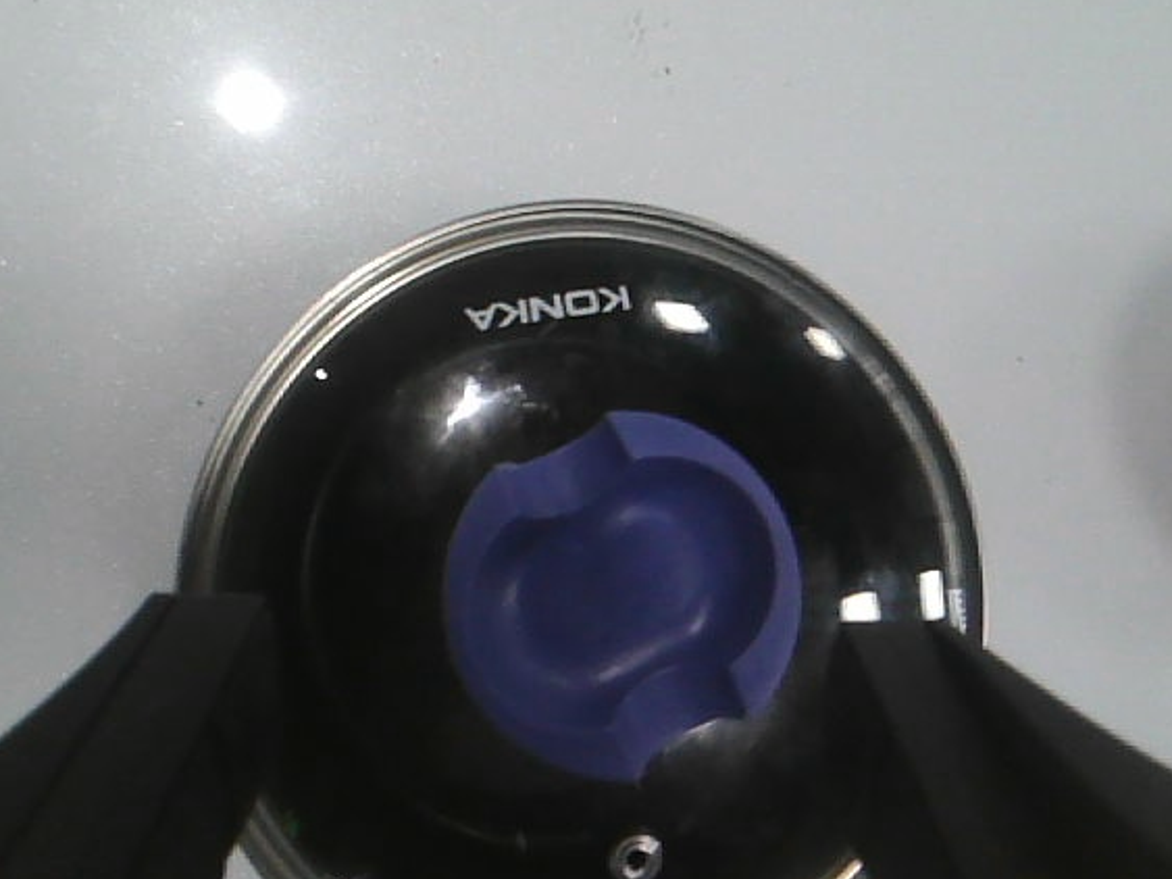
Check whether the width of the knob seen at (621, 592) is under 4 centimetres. no
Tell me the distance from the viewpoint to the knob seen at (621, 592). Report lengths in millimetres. 177 millimetres
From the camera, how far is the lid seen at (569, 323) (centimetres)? 21.7 centimetres
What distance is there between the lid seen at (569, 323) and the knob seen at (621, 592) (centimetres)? 6.5 centimetres
